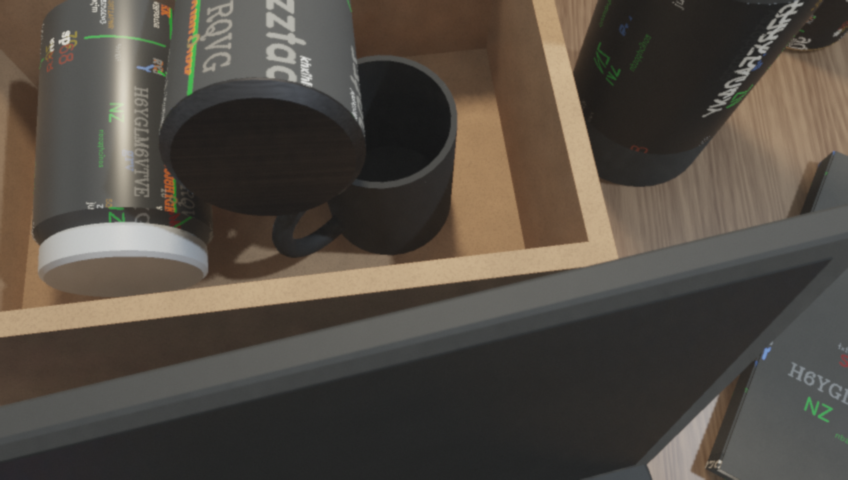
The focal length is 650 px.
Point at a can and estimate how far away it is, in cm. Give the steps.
Position in the image: (263, 104)
Edges: (162, 108), (361, 108)
Size in the image = 361 − 162 = 199 px
Actual size ≈ 6.8 cm
Depth = focal length × actual size ÷ size in the image = 650 × 6.8 ÷ 199 = 22.2 cm
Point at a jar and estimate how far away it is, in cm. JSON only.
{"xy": [110, 157], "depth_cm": 27.6}
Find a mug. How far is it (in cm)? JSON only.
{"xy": [394, 151], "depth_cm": 38.7}
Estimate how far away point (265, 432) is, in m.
0.151
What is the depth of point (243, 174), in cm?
24.1
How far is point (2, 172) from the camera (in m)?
0.354
